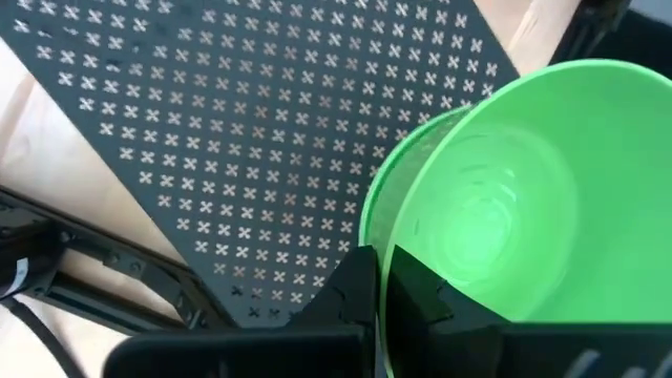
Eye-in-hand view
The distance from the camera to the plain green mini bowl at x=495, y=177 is 5.6 in.
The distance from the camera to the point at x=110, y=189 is 12.4 in.
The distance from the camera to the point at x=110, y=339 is 12.9 in.
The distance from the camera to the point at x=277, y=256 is 7.8 in.
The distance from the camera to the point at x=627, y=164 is 5.2 in.
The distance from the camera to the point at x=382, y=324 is 3.5 in.
